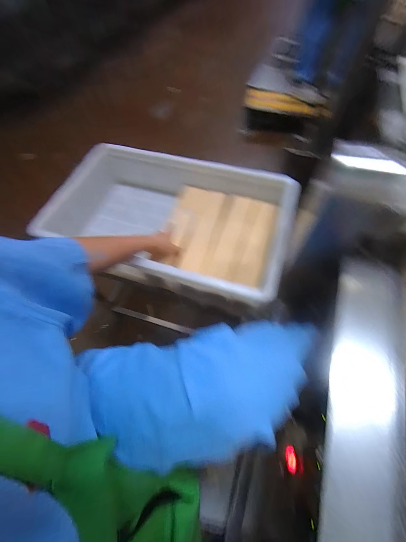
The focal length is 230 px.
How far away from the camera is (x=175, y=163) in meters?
0.753

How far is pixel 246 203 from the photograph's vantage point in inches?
29.64

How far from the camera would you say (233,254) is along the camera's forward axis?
2.210ft

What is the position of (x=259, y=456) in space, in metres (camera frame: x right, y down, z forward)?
(0.213, 0.694, 0.869)

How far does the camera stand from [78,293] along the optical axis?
37.1 cm

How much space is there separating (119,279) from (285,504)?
94.9 centimetres

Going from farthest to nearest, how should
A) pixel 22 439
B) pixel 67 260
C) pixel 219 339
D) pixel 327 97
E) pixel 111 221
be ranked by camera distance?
1. pixel 327 97
2. pixel 111 221
3. pixel 67 260
4. pixel 219 339
5. pixel 22 439

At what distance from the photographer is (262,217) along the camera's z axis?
70.6 centimetres

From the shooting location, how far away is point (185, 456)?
10.27 inches

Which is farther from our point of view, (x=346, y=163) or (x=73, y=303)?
(x=73, y=303)

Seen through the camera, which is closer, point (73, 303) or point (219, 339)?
point (219, 339)

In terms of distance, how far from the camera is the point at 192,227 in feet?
2.481

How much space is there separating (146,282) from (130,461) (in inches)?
16.36

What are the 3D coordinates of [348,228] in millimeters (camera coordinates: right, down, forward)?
(241, -70, 384)

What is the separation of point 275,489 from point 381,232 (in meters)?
0.976

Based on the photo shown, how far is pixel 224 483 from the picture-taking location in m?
0.871

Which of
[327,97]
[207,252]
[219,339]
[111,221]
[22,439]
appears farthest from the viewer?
[327,97]

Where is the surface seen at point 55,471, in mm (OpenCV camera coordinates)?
(-125, 169, 196)

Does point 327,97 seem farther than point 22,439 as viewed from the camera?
Yes

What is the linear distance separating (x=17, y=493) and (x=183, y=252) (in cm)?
55.5

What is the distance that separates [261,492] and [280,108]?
2.442m

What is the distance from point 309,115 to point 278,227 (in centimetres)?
185.1

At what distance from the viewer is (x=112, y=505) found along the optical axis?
302 mm
